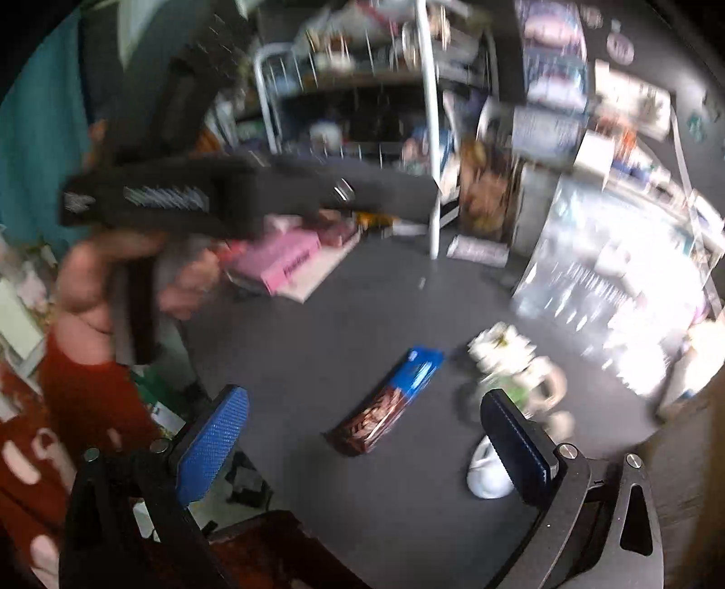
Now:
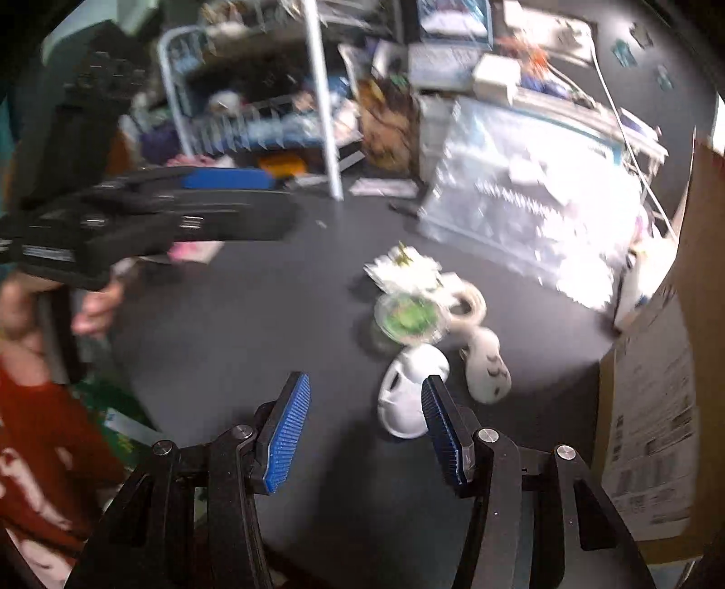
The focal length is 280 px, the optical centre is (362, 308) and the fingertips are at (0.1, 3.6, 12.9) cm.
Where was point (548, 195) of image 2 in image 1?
[625, 284]
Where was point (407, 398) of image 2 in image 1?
[495, 466]
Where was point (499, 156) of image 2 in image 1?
[589, 240]
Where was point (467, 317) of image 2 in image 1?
[550, 399]
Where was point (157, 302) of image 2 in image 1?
[242, 321]
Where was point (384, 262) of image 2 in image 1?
[487, 341]
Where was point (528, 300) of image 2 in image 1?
[594, 384]
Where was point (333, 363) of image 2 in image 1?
[431, 425]
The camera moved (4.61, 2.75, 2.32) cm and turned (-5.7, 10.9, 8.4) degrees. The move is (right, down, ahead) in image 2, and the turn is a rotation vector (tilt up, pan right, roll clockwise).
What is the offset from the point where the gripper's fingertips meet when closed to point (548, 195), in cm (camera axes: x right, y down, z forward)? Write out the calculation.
In image 1: (625, 284)
Lens distortion: too large to triangulate
Depth ≈ 21.6 cm
Right of the camera ≈ 18.6 cm
Down from the camera ≈ -11.4 cm
Offset = (right, down, depth) − fingertips = (18.6, -11.4, 21.6) − (0.1, 3.6, 12.9) = (18.5, -15.0, 8.7) cm
Would the fingertips close on that exact spot? no
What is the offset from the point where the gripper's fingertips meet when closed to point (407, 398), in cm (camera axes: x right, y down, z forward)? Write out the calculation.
In image 1: (495, 466)
Lens distortion: too large to triangulate
Depth ≈ 15.0 cm
Right of the camera ≈ 2.5 cm
Down from the camera ≈ 5.0 cm
Offset = (right, down, depth) − fingertips = (2.5, 5.0, 15.0) − (0.1, 3.6, 12.9) = (2.4, 1.4, 2.1) cm
Would the fingertips close on that exact spot? no
